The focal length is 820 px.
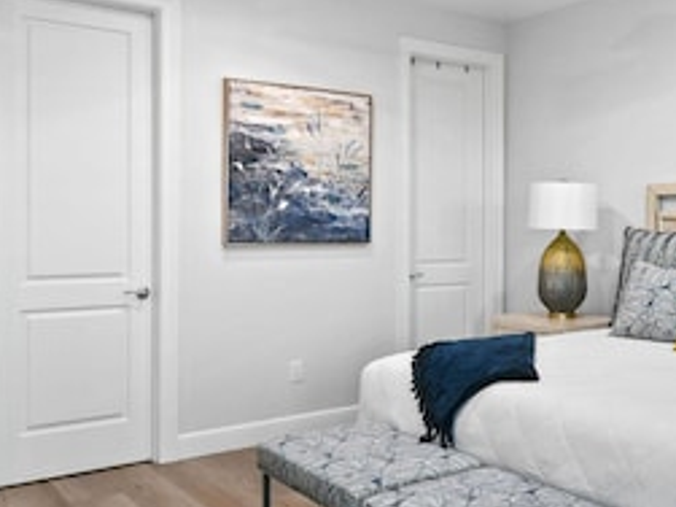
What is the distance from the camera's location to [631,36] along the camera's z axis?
446 centimetres

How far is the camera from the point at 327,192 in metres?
4.77

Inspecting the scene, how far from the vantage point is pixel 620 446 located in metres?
2.06

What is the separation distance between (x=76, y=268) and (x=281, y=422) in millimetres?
1344

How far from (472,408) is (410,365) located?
0.44m

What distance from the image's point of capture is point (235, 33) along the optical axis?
177 inches

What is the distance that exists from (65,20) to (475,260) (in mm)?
2713

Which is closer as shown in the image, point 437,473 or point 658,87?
point 437,473

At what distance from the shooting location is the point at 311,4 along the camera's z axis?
4.69 metres

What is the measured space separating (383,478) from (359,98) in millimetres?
2898

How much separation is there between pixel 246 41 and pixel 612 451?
125 inches

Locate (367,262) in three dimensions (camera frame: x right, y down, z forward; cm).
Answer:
(20, 5, 492)

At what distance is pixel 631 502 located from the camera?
79.1 inches

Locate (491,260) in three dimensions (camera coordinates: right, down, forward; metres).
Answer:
(1.04, 0.04, 5.38)

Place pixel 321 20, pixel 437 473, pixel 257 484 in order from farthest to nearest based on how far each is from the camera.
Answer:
pixel 321 20 → pixel 257 484 → pixel 437 473

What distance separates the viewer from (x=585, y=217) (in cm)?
440

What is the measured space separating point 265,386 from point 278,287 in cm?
55

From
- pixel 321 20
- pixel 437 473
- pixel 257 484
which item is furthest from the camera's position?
pixel 321 20

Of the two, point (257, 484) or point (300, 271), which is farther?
point (300, 271)

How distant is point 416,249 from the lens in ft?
16.8

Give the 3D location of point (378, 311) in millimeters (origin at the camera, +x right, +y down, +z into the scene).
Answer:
(266, 347, 4968)

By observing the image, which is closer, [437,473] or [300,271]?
[437,473]

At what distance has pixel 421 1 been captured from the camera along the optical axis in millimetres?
5000
